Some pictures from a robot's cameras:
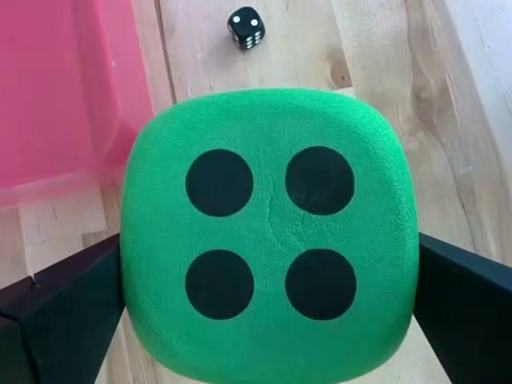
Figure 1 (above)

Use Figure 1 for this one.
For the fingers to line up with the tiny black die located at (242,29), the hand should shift 0.008m to the left.
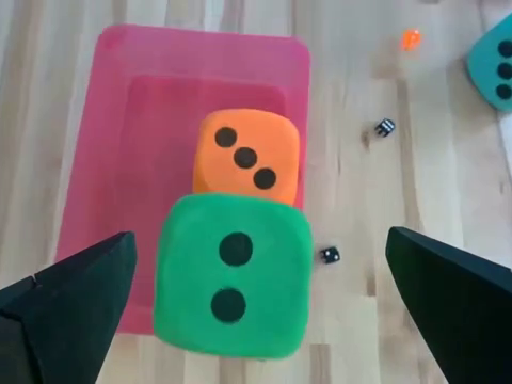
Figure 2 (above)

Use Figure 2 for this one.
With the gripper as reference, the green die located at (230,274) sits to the left.
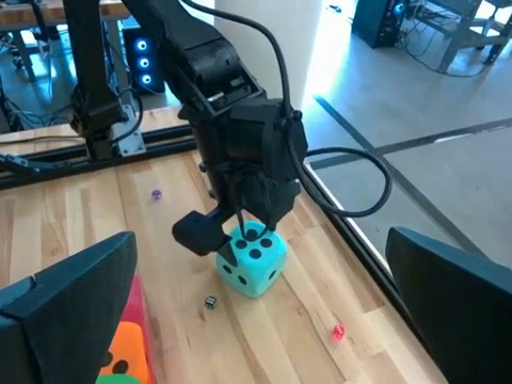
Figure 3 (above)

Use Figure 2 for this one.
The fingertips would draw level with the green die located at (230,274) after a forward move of 0.050m.
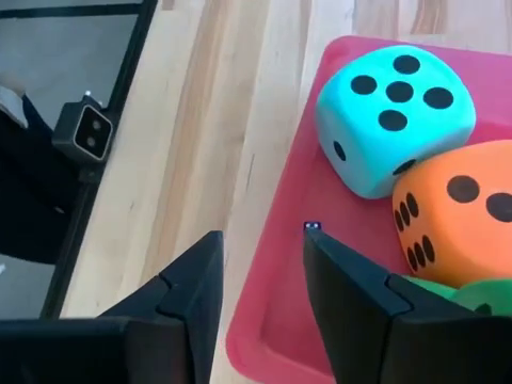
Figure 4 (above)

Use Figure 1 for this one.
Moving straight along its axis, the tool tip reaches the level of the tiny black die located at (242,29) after 0.081m.
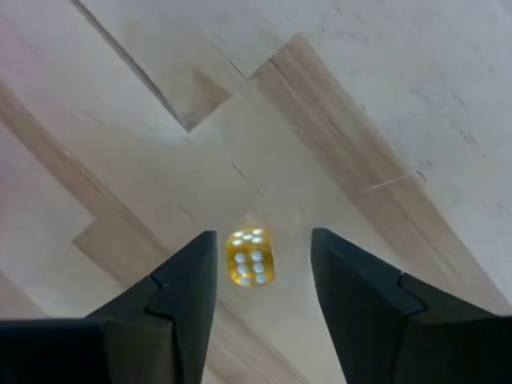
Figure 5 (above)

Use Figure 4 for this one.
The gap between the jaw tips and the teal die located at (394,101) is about 0.163m.
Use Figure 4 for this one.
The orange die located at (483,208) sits 0.151m from the gripper's fingertips.
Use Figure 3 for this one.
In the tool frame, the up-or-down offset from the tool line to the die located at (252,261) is 0.203m down.
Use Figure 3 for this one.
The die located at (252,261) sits 0.475m from the camera.
